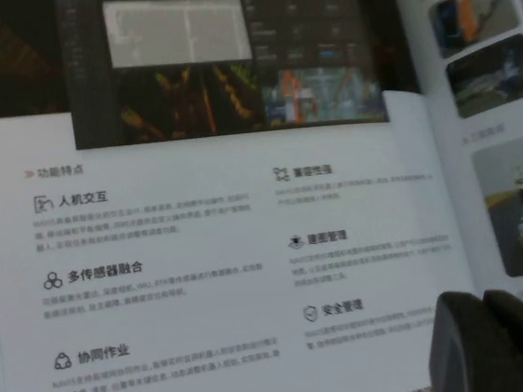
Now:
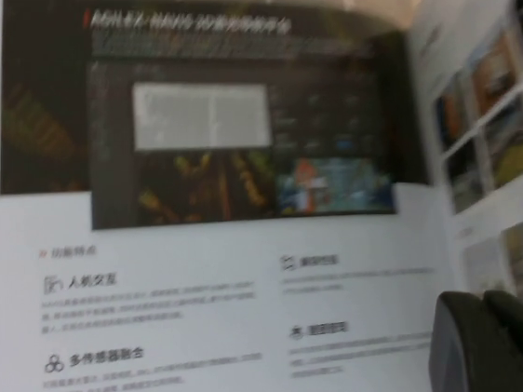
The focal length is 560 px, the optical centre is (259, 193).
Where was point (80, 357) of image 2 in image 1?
[78, 273]
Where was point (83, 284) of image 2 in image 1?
[73, 202]
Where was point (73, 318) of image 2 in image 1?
[66, 238]
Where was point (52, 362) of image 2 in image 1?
[50, 279]
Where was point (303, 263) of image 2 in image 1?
[297, 173]
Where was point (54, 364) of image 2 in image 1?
[52, 281]
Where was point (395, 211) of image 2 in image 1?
[386, 119]
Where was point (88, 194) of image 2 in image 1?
[68, 114]
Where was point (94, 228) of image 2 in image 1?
[78, 148]
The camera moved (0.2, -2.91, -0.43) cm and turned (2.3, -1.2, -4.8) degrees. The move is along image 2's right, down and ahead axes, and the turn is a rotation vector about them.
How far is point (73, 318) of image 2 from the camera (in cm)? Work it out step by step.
Match in image 1: (66, 238)
Lens distortion: small
Without the rotation = (66, 238) rotated by (-2.3, 1.2, 4.8) degrees = (74, 244)
Parallax in y = 244 − 318 = -74 px
Pixels from centre = 244 − 193 = 51 px
Depth = (focal length × move down − pixels from centre × move ahead) / parallax = (560 × (-2.91) − 51 × (-0.43)) / (-74) = (-1629.6 − (-21.93)) / (-74) = -1607.67 / (-74) = 21.7 cm
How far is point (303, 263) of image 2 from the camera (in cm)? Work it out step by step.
Match in image 1: (297, 173)
Lens distortion: small
Without the rotation = (297, 173) rotated by (-2.3, 1.2, 4.8) degrees = (309, 199)
Parallax in y = 199 − 263 = -64 px
Pixels from centre = 199 − 193 = 6 px
Depth = (focal length × move down − pixels from centre × move ahead) / parallax = (560 × (-2.91) − 6 × (-0.43)) / (-64) = (-1629.6 − (-2.58)) / (-64) = -1627.02 / (-64) = 25.4 cm
